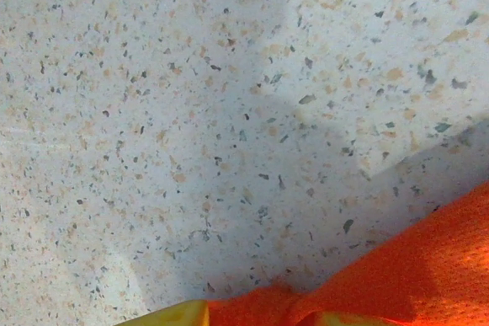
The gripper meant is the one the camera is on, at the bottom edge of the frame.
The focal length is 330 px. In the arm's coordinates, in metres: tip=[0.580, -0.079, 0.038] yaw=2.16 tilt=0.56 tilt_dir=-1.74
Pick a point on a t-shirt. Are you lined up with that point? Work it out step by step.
T-shirt: at (440, 266)
Where the gripper would land: (274, 304)
Offset right in the image ≈ 0.046 m
Offset up in the image ≈ 0.019 m
Image right, in the arm's axes = (cos(yaw), sin(yaw)) = (cos(2.16), sin(2.16)) = (-0.556, 0.831)
Image up, in the arm's axes = (-sin(yaw), cos(yaw)) = (-0.831, -0.556)
Move = offset right × image right + offset up × image up = 0.046 × (-0.556, 0.831) + 0.019 × (-0.831, -0.556) = (-0.041, 0.028) m
Target = tip + move = (0.580, -0.079) + (-0.041, 0.028) = (0.539, -0.051) m
Distance to move = √((-0.041)² + 0.028²) = 0.050 m
Lined up (within 0.02 m)? 0.050 ≥ 0.02, so no
